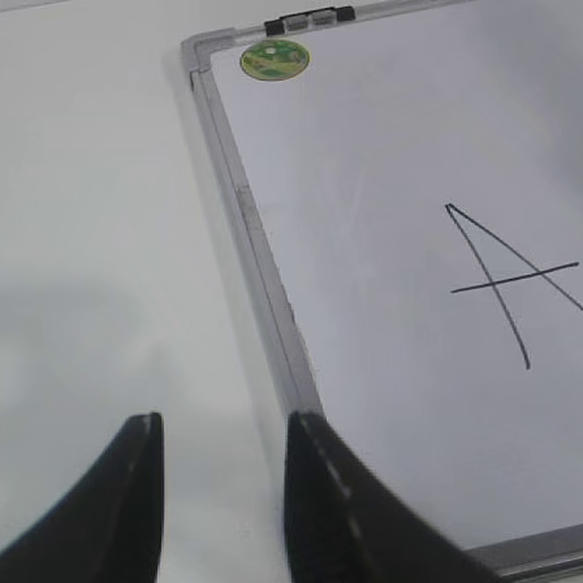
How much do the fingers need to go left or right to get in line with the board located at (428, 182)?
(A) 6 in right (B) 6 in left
(A) 6 in right
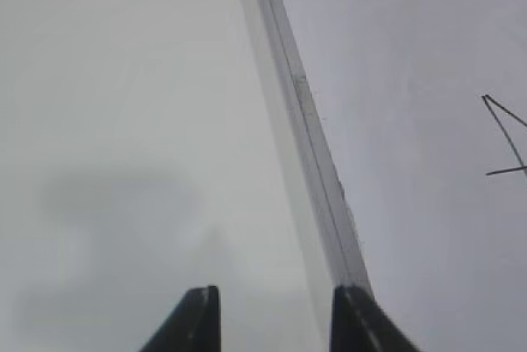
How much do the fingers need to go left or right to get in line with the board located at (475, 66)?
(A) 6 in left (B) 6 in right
(B) 6 in right
